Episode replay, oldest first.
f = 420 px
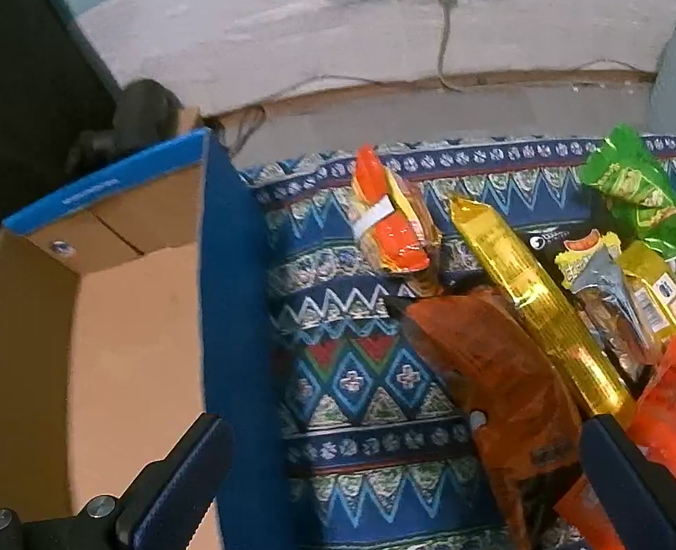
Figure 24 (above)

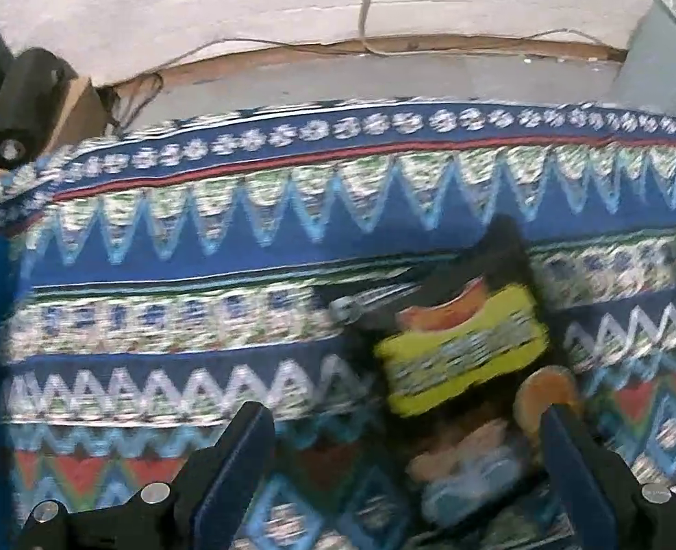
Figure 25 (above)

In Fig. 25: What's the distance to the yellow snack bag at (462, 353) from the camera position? 0.136 meters
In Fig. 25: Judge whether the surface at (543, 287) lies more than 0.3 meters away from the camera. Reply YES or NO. NO
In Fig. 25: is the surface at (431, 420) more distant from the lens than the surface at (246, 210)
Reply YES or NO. NO
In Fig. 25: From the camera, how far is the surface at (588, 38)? 0.658 meters
